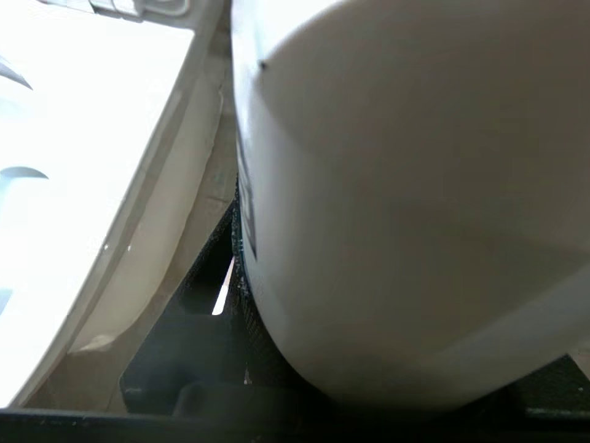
Question: What's nearer the camera in this picture, the surface at column 25, row 178 or the surface at column 171, row 38? Answer in a sentence.
Answer: Depth-wise, of the surface at column 25, row 178 and the surface at column 171, row 38, the nearer is the surface at column 171, row 38.

Question: distance from camera to the surface at column 102, row 381? Round it. Answer in a sentence.
Answer: The surface at column 102, row 381 lies at roughly 66 cm from the camera.

Question: Quick check: how far is the surface at column 171, row 38 from the surface at column 102, row 381? Round it. Answer in a sentence.
Answer: Going straight from the surface at column 171, row 38 to the surface at column 102, row 381 covers 56 cm.

Question: The surface at column 12, row 355: more than 40 cm from the lens or not? Reply YES or NO.
Answer: NO

Question: How much distance separates the camera from the surface at column 65, row 207? Round it. Answer in a sentence.
Answer: Measured from the camera, the surface at column 65, row 207 is 32 cm away.

